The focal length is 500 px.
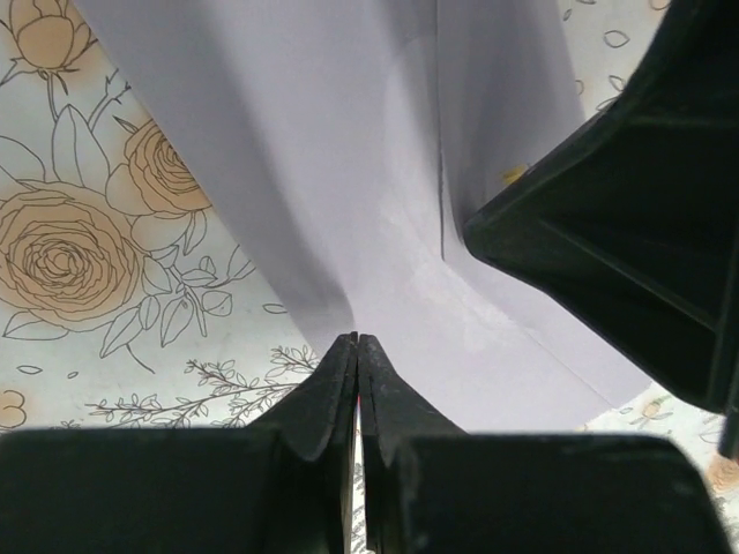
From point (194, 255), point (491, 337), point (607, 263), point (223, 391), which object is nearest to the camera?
point (607, 263)

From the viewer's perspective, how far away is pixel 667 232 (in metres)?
0.097

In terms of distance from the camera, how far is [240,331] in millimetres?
154

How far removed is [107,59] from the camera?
4.57 inches

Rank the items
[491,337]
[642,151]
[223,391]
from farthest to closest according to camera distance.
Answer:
[491,337] → [223,391] → [642,151]

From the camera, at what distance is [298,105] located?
5.19 inches

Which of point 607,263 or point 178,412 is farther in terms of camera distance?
point 178,412

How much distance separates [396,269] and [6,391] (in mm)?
121

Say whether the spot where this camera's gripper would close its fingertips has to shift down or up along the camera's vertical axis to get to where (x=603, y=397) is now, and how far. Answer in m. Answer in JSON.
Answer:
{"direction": "down", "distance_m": 0.032}

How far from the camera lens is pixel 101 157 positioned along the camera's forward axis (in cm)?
12.4

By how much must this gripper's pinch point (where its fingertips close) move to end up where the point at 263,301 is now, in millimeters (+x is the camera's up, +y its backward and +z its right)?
(13, -3, -29)

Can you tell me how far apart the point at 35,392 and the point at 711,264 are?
0.574 feet

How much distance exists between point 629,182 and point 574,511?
7.9cm

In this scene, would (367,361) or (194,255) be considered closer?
(367,361)

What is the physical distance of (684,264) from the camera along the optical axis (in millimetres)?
96

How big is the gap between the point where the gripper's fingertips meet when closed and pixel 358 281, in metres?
0.021

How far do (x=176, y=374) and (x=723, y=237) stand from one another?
0.145 metres

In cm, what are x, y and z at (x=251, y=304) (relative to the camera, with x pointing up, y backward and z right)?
(-0.8, -15.1, -3.6)

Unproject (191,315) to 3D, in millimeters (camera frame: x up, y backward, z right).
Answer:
(-12, -147, -53)

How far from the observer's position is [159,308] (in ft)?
0.472

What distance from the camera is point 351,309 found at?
6.35 inches

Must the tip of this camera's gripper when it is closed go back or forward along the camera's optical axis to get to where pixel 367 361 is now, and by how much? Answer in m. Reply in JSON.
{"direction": "back", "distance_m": 0.033}

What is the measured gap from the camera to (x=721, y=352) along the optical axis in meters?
0.087

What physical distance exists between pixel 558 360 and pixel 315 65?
14.2 centimetres

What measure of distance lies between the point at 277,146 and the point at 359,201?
0.029 m

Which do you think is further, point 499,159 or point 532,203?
point 499,159

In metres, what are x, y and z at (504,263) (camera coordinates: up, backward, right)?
(0.004, -0.145, 0.039)
